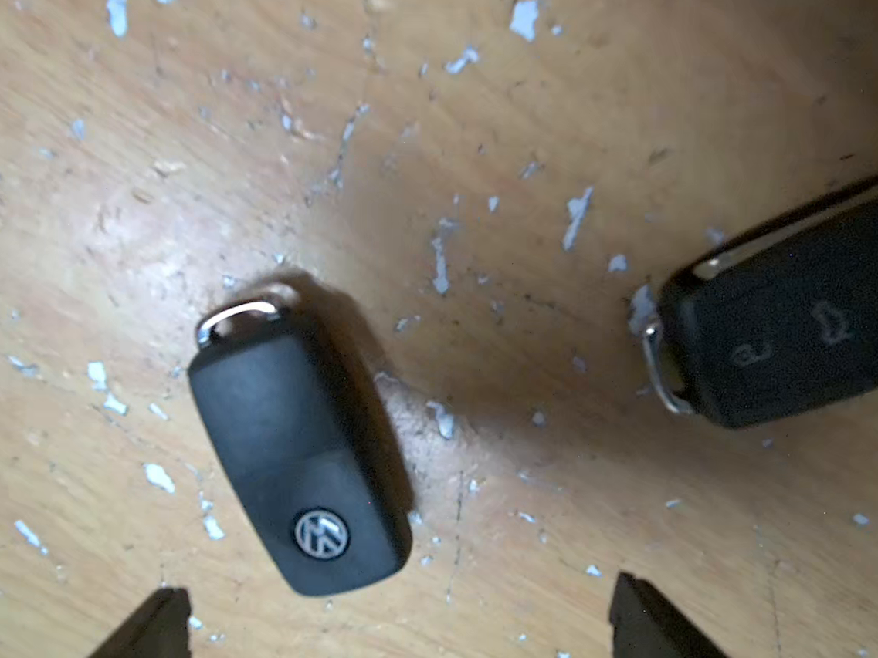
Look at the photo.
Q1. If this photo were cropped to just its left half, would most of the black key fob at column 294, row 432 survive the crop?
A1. Yes.

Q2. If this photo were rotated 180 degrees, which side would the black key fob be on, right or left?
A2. Right.

